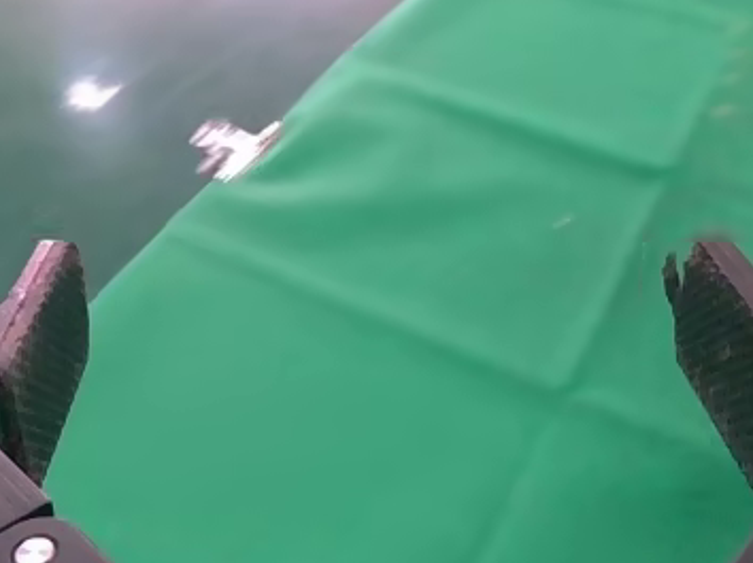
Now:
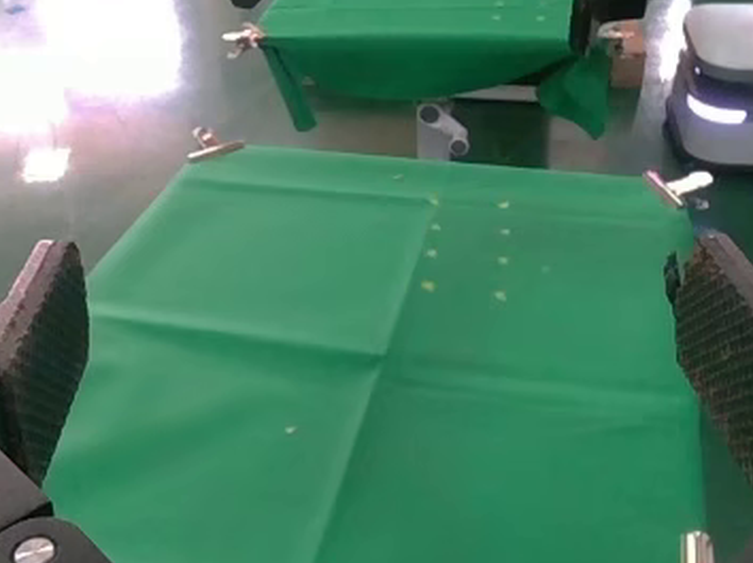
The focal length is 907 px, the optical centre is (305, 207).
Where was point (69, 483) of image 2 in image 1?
[331, 233]
